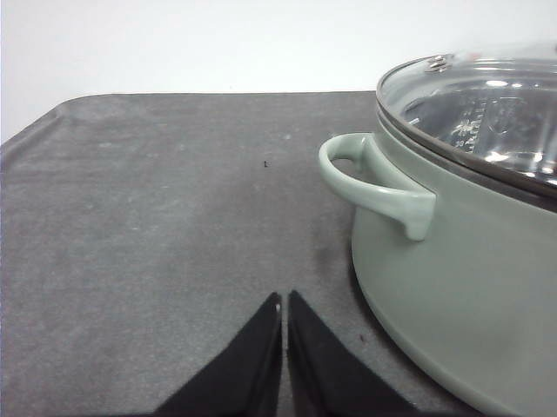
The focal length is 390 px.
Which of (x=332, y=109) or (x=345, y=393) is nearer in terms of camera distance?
(x=345, y=393)

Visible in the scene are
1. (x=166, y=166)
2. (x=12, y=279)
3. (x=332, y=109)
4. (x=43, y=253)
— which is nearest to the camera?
(x=12, y=279)

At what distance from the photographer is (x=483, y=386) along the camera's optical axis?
0.184m

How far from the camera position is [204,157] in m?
0.494

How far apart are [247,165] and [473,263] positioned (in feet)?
1.128

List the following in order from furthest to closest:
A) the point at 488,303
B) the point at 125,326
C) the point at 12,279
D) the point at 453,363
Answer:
the point at 12,279 > the point at 125,326 > the point at 453,363 > the point at 488,303

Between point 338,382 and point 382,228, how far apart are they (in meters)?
0.144

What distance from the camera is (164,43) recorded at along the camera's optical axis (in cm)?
67.1

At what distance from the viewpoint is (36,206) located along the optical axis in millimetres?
401

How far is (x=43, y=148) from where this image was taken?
20.42 inches

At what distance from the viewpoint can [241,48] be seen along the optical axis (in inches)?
26.68

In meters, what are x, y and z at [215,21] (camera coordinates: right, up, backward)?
(-0.122, 0.308, -0.654)

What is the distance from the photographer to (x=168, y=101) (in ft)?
2.262

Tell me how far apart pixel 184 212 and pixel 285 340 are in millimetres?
274

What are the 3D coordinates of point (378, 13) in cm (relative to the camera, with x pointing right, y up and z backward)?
(14.5, 31.9, -65.2)

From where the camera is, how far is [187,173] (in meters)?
0.459

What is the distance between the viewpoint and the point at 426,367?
216 mm

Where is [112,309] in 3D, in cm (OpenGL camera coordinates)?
(-12.6, -7.3, -28.4)

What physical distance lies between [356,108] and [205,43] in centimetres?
27.8

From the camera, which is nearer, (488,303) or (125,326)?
(488,303)

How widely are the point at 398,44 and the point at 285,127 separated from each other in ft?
0.882

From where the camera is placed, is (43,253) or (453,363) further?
(43,253)

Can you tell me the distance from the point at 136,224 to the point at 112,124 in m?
0.290
